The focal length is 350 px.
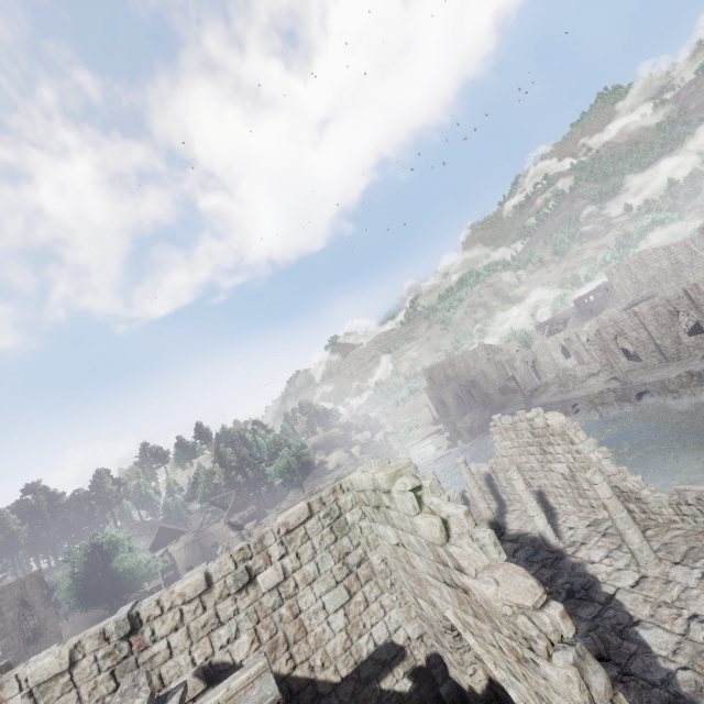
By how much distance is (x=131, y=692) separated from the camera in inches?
234

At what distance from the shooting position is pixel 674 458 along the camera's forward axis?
913 inches

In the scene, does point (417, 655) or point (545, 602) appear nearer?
point (545, 602)

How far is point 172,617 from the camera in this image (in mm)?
7422

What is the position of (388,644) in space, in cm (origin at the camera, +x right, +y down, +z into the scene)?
(89, 702, 846)

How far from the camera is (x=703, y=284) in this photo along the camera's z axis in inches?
1248

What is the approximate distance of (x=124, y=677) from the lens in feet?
20.6

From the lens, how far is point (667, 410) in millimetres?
30250

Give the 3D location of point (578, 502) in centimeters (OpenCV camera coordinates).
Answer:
(996, 662, 1551)

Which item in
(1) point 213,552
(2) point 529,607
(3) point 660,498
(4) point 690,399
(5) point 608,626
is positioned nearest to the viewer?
(2) point 529,607

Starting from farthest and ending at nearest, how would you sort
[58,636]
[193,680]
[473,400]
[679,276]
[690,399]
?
[473,400]
[679,276]
[690,399]
[58,636]
[193,680]

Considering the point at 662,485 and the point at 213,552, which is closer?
the point at 662,485

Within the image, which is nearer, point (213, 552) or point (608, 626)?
point (608, 626)

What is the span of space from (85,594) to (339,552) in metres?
39.0

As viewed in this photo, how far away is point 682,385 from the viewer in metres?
31.9

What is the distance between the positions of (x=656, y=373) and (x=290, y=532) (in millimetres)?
41644

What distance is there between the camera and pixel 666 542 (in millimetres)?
11680

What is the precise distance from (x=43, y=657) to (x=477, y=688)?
335 inches

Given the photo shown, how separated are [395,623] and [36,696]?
7.24 metres

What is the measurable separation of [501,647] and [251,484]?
79.9 m

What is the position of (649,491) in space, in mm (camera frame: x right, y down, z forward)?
(11048, 5167, 13070)

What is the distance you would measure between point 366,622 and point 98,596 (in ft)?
130

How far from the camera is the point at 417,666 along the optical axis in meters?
8.46
